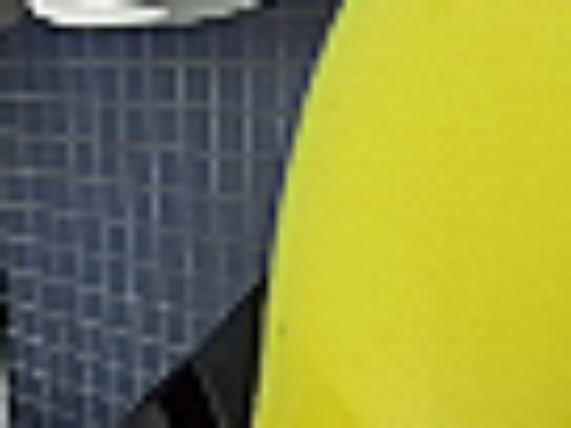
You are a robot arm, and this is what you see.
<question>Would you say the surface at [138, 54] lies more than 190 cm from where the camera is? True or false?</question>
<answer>False.</answer>
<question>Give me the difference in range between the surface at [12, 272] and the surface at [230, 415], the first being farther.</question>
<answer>63.4 cm.</answer>
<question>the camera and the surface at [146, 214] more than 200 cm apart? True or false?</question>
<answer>False.</answer>
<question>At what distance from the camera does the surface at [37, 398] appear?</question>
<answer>125.4 cm.</answer>
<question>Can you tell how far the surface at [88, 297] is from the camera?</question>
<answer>112.1 cm.</answer>
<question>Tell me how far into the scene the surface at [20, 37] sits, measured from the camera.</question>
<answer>111.1 cm.</answer>
